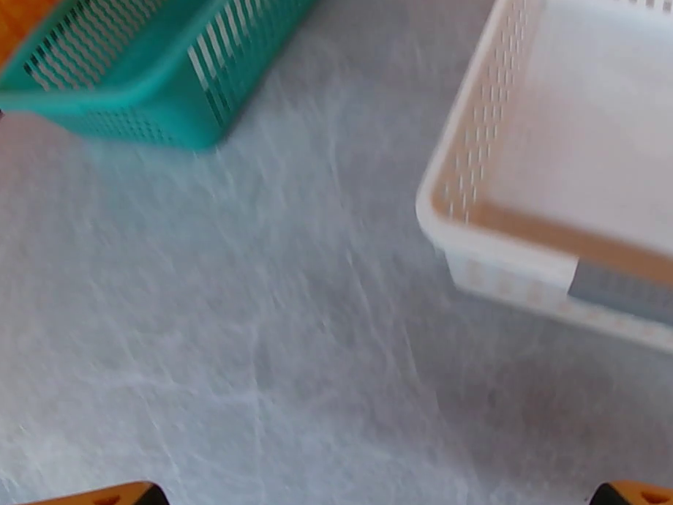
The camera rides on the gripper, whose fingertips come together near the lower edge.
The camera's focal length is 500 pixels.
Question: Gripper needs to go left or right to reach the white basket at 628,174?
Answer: right

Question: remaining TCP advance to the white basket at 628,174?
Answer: 195 millimetres

